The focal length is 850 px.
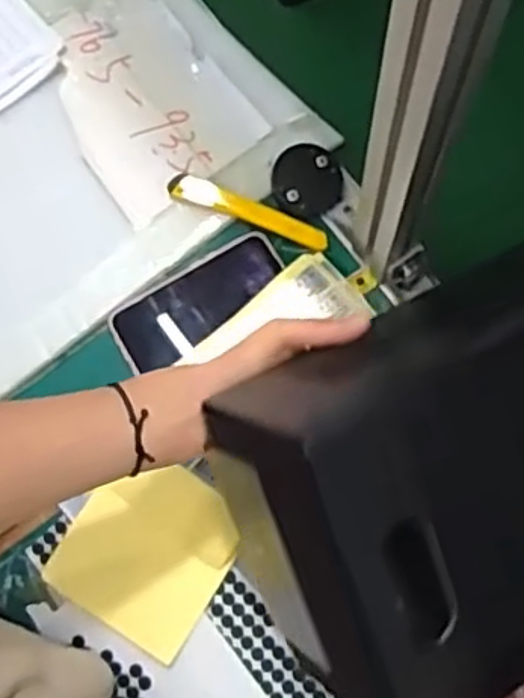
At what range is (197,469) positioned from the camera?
24.72 inches

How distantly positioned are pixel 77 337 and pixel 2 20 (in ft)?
1.013

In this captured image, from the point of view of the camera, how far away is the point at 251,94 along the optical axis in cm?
73.6

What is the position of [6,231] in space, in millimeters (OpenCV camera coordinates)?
(-215, -99, 723)

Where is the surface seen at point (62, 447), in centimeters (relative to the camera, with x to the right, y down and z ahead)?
(-11.1, 5.5, 47.6)

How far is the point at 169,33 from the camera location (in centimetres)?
76.3

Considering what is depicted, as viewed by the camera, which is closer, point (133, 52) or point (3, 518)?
point (3, 518)

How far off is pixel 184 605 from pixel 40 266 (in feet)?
0.988

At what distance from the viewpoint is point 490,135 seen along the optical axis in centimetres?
90.3

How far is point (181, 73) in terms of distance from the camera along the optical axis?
752 millimetres

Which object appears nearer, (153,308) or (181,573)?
(181,573)

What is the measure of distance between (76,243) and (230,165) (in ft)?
0.480

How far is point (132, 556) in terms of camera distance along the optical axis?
0.644 meters

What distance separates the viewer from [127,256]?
0.711 metres

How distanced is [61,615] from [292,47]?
21.31 inches

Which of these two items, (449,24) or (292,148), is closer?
(449,24)

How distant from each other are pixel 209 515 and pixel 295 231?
0.803 ft

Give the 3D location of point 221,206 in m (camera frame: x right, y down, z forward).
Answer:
(-0.034, -0.121, 0.717)

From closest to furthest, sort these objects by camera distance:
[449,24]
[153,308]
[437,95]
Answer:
[449,24] → [437,95] → [153,308]

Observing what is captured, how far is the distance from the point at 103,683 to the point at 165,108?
0.468 m

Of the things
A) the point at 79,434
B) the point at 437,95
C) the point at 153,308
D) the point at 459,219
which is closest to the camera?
the point at 437,95

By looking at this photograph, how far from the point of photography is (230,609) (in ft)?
2.091

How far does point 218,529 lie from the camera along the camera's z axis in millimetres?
633
